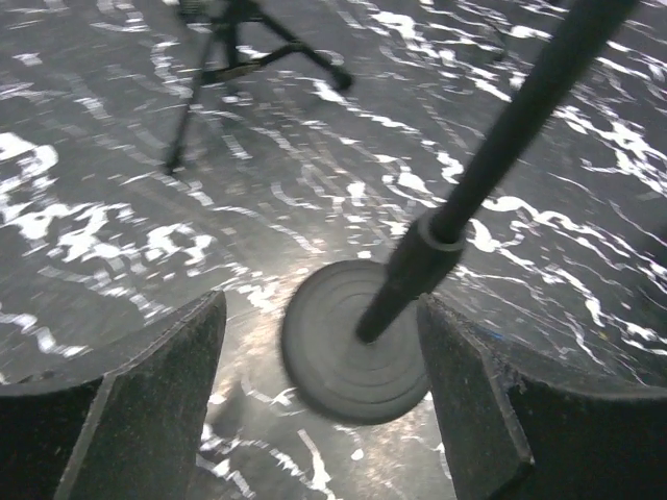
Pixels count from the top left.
[request] How far forward, along the gripper's axis, is the tripod stand at pixel 225,21 from the tips of the jaws? Measure in mm.
[reply] approximately 217mm
[request] how much do we shift the wrist sideways to center the fingers on the tripod stand at pixel 225,21
Measure in mm.
[reply] left 67mm
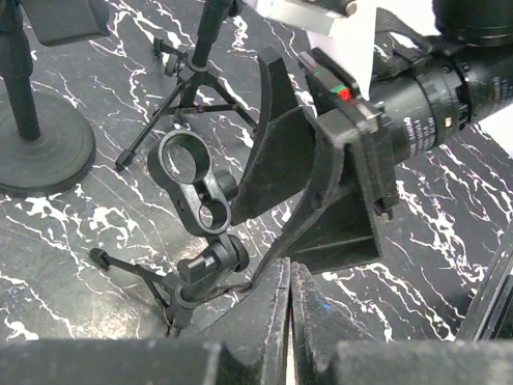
[request] How far forward, along the gripper's axis, is the thin black stand at pixel 193,72 from the tips of the jaws? Measure in mm.
[reply] approximately 283mm
[request] how much do we shift the wrist sideways to center the fingers on the thin black stand at pixel 193,72
Measure in mm.
[reply] left 98mm
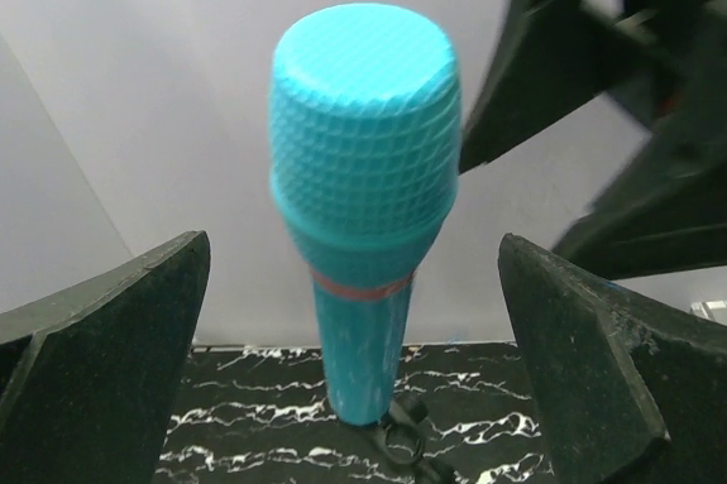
[request] how much do we shift the wrist sideways to center the fingers on the microphone at pixel 364,85
Measure in mm.
[reply] right 3mm
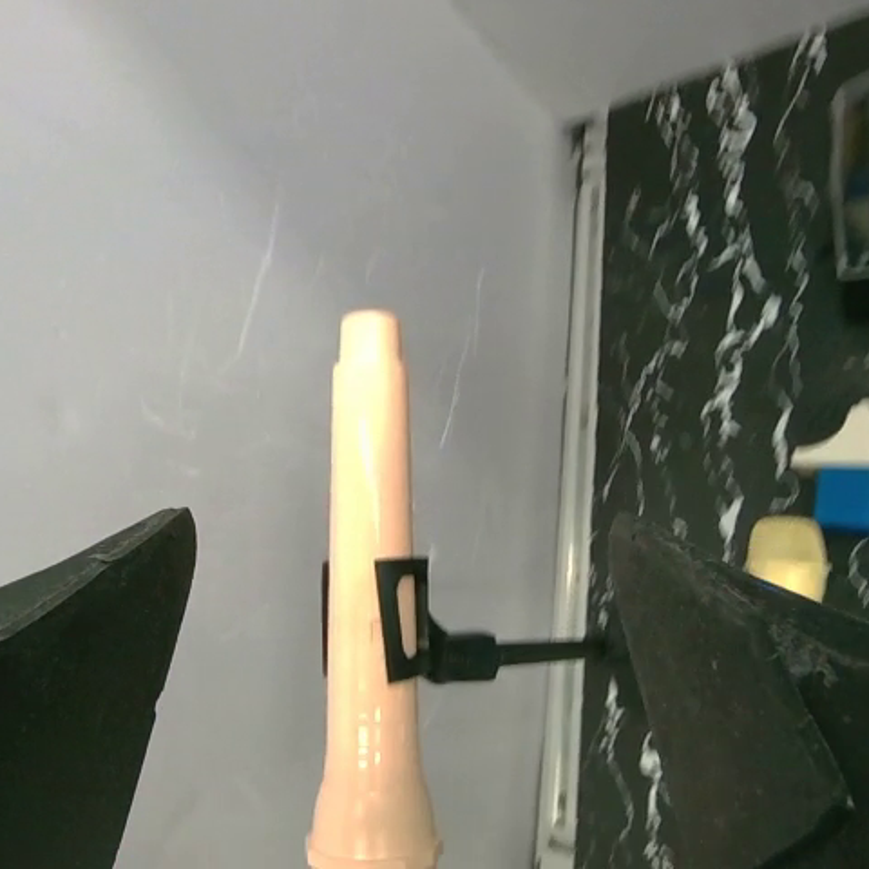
[request] how much do we shift the wrist sideways to center the fingers on the glossy peach-coloured plastic microphone at pixel 373,810
Measure in mm.
[reply] left 11mm
